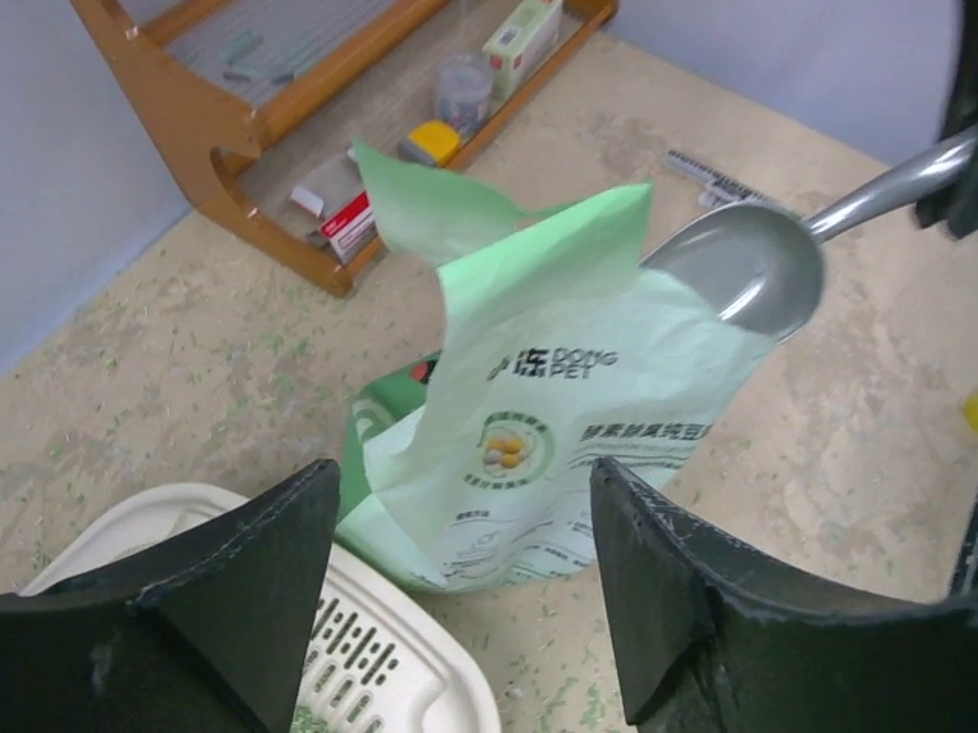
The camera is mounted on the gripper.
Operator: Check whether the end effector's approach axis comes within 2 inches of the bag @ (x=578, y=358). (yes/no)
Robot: No.
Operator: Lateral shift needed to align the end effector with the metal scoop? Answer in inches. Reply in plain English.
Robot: 5.5 inches to the right, roughly.
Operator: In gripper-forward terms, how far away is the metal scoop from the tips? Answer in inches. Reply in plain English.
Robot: Roughly 6.7 inches.
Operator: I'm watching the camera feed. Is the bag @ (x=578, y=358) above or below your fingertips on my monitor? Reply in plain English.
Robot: In the photo, the bag @ (x=578, y=358) is above the fingertips.
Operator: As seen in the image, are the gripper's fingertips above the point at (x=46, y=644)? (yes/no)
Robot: Yes.
